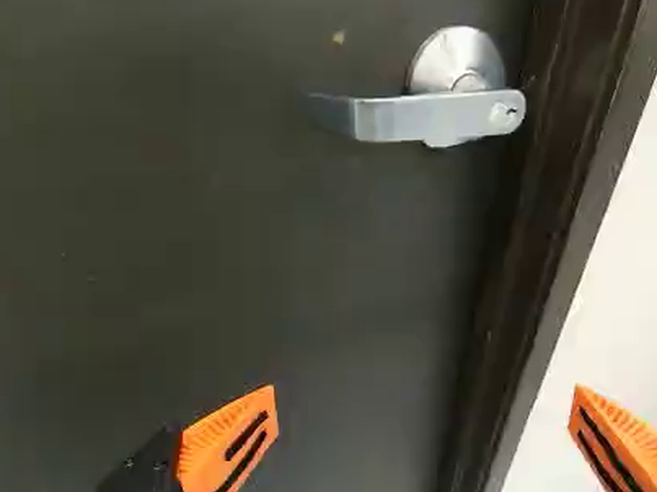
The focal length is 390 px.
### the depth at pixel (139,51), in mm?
258mm

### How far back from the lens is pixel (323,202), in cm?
32.3cm

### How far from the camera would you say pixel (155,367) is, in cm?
34.7cm

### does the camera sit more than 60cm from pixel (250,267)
no

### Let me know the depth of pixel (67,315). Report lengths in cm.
30.9cm

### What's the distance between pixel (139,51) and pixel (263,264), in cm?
15.0cm

